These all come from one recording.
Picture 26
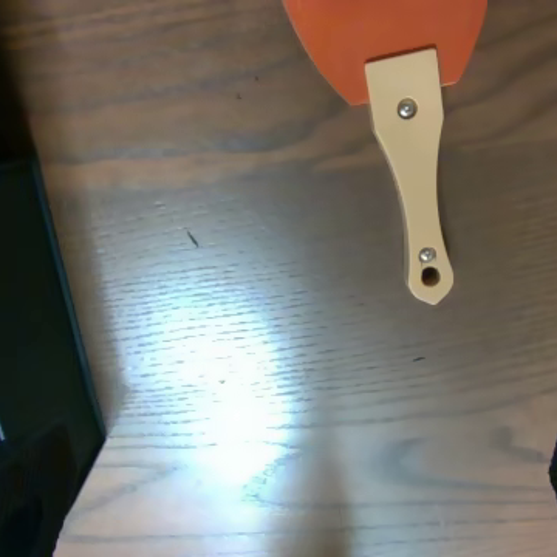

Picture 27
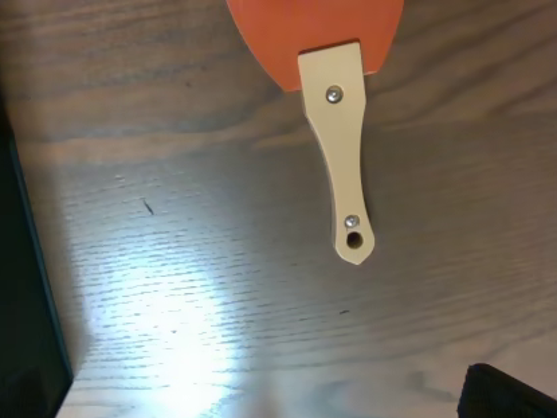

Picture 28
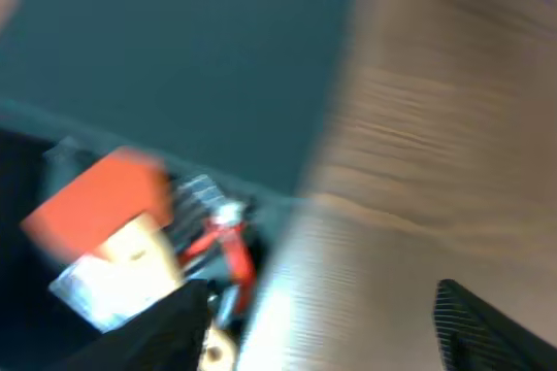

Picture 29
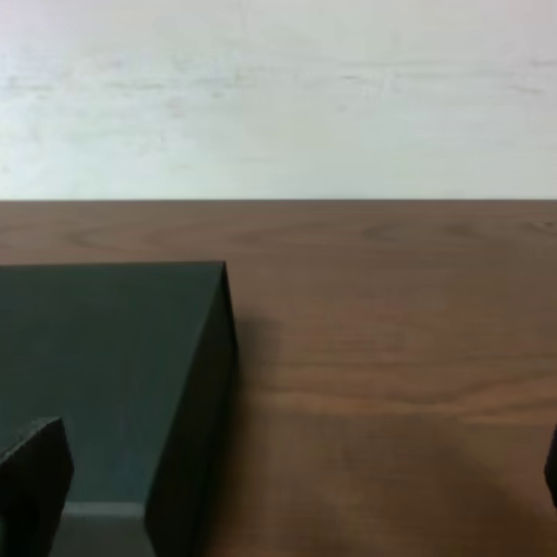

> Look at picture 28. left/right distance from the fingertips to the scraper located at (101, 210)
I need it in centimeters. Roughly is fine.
16 cm to the left, approximately.
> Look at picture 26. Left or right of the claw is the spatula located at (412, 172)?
The spatula located at (412, 172)? right.
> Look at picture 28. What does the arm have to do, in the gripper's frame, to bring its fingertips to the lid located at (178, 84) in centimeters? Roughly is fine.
Roughly 9 cm to the left, 4 cm up and 14 cm forward.
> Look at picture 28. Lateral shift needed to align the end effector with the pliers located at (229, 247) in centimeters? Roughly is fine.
Close to 7 cm to the left.
